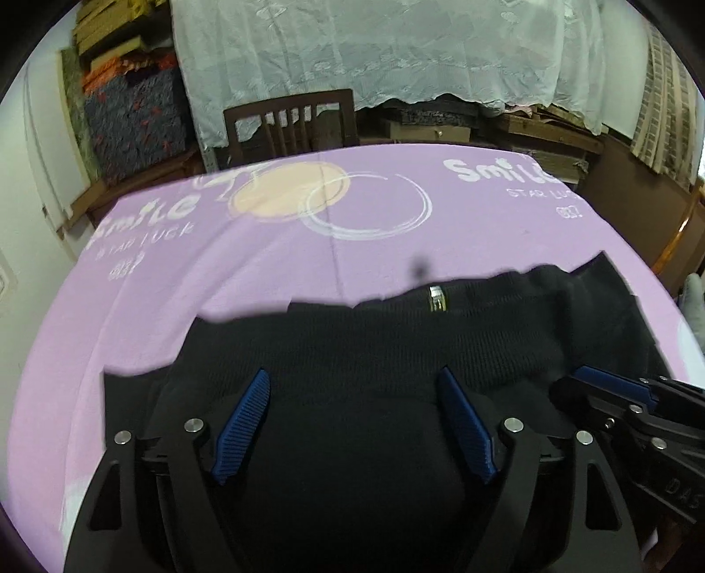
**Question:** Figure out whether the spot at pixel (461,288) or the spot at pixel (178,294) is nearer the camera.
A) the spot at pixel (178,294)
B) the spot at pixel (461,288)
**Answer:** B)

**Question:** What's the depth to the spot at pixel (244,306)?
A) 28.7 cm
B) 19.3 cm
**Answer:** B)

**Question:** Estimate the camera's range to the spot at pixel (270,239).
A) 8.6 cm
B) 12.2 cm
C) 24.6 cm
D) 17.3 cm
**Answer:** C)

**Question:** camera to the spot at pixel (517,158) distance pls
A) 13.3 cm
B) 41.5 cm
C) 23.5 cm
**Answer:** B)

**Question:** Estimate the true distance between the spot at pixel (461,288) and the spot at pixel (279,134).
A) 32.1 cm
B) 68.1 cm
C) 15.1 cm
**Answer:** B)

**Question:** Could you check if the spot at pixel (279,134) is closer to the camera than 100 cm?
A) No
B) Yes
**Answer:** B)

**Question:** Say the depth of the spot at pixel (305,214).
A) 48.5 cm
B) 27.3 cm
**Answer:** B)

